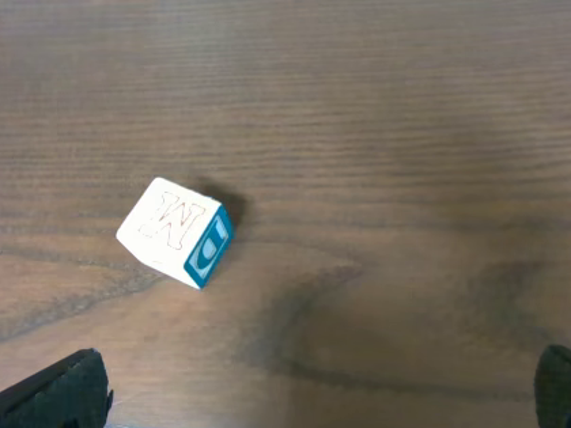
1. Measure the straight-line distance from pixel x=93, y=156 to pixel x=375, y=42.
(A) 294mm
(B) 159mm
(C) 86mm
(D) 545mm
B
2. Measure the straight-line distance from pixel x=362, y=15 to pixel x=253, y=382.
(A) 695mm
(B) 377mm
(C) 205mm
C
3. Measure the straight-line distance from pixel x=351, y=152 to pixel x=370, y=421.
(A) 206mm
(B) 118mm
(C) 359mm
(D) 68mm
B
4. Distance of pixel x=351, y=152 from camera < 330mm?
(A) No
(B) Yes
B
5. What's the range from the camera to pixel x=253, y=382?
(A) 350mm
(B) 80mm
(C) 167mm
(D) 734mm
C
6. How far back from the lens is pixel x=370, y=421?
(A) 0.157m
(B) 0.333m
A
